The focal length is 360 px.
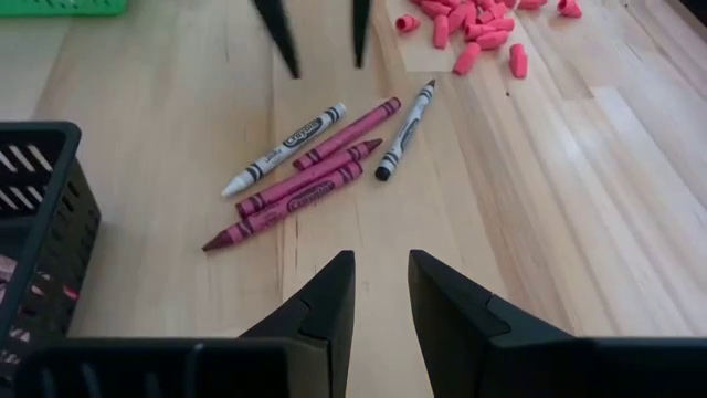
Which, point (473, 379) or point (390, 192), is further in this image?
point (390, 192)

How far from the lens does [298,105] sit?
22.7cm

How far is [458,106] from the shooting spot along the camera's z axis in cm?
24.0

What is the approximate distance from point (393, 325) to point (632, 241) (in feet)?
0.482

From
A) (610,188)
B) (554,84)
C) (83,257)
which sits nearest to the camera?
(83,257)

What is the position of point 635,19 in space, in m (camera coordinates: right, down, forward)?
(0.255, -0.163, 0.318)

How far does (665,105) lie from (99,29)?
0.411 metres

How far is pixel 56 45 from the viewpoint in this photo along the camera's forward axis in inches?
9.26

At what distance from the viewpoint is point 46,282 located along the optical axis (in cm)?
12.4

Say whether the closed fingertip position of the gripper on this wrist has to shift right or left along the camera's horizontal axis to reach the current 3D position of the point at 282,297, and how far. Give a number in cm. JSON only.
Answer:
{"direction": "left", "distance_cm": 4.2}

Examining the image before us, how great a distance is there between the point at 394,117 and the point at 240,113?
97 millimetres

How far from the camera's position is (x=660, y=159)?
0.762 ft

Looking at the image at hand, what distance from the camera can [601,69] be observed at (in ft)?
0.905

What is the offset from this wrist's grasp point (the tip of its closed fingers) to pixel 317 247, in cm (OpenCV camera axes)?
(-2.7, 0.4, 7.0)

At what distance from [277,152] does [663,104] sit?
282 millimetres

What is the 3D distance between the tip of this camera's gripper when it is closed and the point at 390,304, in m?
0.066

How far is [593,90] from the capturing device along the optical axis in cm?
26.3

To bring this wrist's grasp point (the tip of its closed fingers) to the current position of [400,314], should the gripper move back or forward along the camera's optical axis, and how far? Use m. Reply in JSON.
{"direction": "forward", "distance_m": 0.056}

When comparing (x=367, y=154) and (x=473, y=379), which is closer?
(x=473, y=379)

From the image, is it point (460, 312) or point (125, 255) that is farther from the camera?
point (125, 255)

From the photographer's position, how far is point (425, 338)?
9.1 cm

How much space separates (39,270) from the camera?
0.388 ft

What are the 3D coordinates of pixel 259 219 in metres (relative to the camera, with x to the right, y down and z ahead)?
(-0.046, 0.009, 0.178)

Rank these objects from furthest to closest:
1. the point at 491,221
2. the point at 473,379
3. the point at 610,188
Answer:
the point at 610,188
the point at 491,221
the point at 473,379

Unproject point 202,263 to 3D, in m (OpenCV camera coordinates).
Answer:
(-0.070, 0.030, 0.169)

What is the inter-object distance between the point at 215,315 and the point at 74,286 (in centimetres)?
5.9

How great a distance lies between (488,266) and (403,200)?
0.183ft
